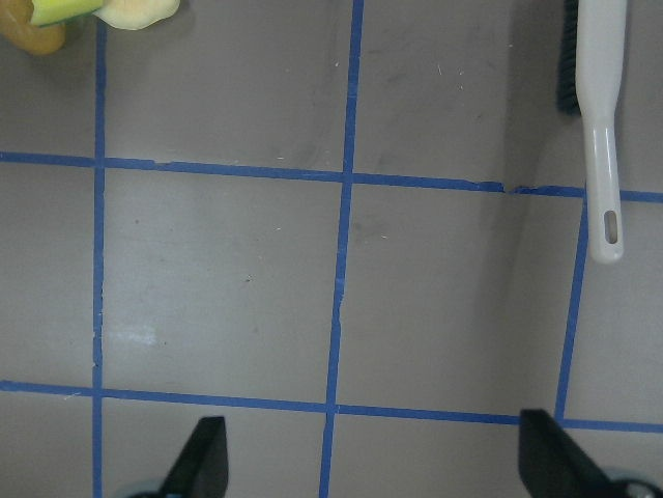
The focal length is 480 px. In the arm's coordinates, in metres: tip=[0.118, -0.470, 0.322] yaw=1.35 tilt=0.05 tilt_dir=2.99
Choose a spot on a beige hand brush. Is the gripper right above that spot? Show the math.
Beige hand brush: at (602, 125)
Where the gripper would land: (349, 289)
Gap right in the picture ≈ 0.217 m
Gap up in the picture ≈ 0.145 m
Picture right, in the arm's axes = (cos(yaw), sin(yaw)) = (cos(1.35), sin(1.35)) = (0.219, 0.976)
Picture up, in the arm's axes = (-sin(yaw), cos(yaw)) = (-0.976, 0.219)
Move = gap right × picture right + gap up × picture up = 0.217 × (0.219, 0.976) + 0.145 × (-0.976, 0.219) = (-0.094, 0.244) m
Target = tip + move = (0.118, -0.470) + (-0.094, 0.244) = (0.024, -0.226) m
Length of the move = √((-0.094)² + 0.244²) = 0.261 m
Lined up (within 0.02 m)? 0.261 ≥ 0.02, so no
